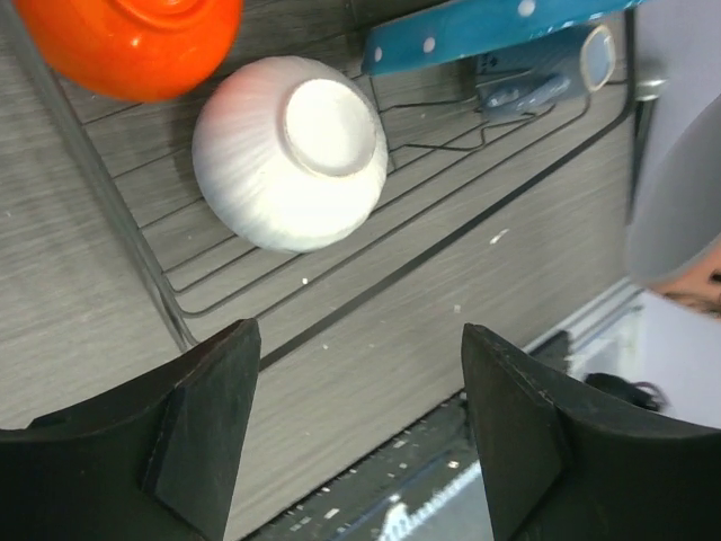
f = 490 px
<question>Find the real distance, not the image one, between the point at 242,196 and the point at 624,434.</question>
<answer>22.5 centimeters</answer>
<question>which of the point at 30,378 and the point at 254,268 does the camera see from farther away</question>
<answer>the point at 254,268</answer>
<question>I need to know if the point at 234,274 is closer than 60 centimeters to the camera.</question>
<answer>yes</answer>
